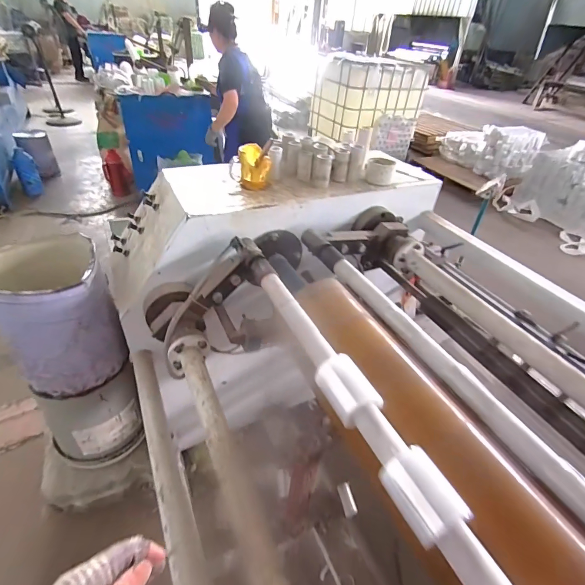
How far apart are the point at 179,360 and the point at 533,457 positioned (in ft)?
2.107

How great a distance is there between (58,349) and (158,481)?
413 mm

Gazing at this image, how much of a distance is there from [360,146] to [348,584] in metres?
1.236

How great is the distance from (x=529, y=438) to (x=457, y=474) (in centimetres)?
11.3

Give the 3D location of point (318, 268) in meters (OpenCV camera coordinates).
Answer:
(0.078, -0.072, 1.039)

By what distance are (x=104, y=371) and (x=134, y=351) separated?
0.123m

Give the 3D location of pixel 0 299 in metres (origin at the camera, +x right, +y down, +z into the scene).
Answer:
(-0.630, 0.015, 0.747)

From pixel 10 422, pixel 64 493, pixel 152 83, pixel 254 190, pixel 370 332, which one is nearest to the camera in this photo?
pixel 370 332

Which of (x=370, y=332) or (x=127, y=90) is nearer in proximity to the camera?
(x=370, y=332)

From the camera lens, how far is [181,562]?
1.948 feet

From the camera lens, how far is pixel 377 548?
3.852 feet

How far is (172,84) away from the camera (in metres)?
2.396

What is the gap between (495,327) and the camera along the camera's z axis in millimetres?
761

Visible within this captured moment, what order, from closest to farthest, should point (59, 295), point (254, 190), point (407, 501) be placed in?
point (407, 501)
point (59, 295)
point (254, 190)

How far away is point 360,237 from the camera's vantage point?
91.3cm

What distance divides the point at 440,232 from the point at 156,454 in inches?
38.13

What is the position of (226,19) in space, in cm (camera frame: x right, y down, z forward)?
(-38.5, -158.8, 201.5)

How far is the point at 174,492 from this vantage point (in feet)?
2.186

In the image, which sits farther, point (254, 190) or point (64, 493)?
point (64, 493)

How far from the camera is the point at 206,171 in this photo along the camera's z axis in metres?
0.995

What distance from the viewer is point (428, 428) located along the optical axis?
52.5cm

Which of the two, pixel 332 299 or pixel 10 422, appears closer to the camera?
pixel 332 299

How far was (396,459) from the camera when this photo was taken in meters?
0.430
